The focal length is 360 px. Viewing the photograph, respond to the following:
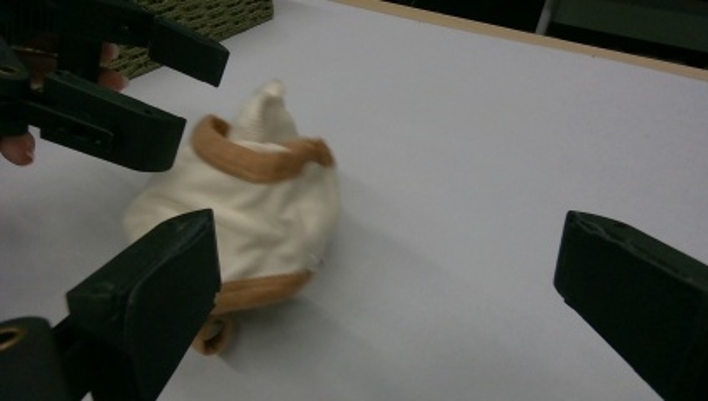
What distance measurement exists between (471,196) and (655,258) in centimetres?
17.7

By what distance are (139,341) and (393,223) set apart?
0.584 feet

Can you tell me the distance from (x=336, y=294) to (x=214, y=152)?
0.10 meters

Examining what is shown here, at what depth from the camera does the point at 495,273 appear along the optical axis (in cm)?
20.0

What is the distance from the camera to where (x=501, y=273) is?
0.656 ft

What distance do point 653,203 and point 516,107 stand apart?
0.13 meters

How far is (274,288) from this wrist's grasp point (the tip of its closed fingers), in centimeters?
6.1

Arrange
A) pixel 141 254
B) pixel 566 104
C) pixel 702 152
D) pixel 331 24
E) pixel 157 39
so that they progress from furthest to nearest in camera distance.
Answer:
pixel 331 24, pixel 566 104, pixel 702 152, pixel 157 39, pixel 141 254

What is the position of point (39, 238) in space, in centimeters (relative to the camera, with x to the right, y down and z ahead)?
(-19.5, 2.4, 22.4)

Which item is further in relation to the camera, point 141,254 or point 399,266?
point 399,266

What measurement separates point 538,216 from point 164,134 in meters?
0.21

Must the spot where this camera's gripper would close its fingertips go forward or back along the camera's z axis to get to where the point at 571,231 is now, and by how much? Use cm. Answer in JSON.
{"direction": "back", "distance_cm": 3.2}

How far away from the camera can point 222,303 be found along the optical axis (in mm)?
141

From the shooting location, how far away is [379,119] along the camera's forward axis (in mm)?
305

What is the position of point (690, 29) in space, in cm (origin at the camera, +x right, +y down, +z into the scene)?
(116.4, -58.9, 125.1)

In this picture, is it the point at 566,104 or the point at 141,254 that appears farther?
the point at 566,104

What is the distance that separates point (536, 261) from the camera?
20.5 centimetres

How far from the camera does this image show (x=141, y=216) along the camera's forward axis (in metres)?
0.15

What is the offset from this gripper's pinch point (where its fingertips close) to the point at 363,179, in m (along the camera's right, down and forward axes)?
(-0.002, -0.021, 0.141)

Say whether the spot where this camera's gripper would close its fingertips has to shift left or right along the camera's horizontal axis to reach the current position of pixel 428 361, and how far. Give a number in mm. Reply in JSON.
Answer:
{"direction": "right", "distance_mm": 26}

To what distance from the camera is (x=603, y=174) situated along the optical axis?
0.830 feet

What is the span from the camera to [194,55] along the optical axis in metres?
0.20

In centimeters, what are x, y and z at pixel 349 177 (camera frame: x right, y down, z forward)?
(-0.2, -1.5, 25.6)

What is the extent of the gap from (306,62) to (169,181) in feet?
0.89

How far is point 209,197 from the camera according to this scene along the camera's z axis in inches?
5.73

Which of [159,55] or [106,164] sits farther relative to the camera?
[106,164]

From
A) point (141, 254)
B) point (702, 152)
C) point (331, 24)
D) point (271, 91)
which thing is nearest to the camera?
point (141, 254)
